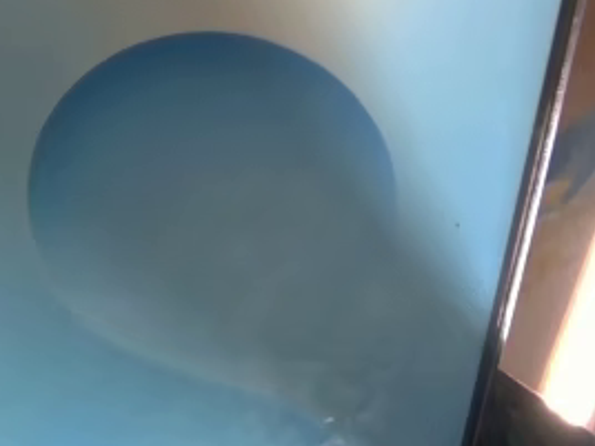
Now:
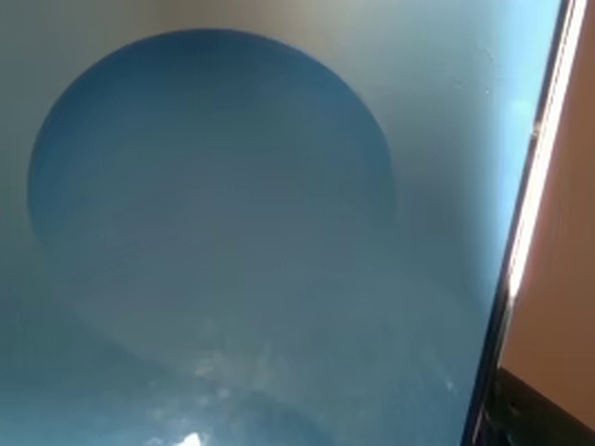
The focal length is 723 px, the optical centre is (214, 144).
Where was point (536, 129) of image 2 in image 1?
moved
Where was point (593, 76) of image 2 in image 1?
out of view
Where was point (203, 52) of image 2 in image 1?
moved
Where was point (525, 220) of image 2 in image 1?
moved
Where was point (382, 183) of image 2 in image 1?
moved
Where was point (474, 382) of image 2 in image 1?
on the gripper
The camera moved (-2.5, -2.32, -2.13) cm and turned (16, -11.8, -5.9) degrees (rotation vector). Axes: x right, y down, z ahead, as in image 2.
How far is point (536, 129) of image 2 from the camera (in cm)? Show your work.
Same point in image 1: it moved, so can't triangulate
Depth by eye ~ 7.5 cm
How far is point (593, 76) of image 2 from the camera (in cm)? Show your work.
Same point in image 1: out of view, so can't triangulate
Depth by eye ~ 84.6 cm
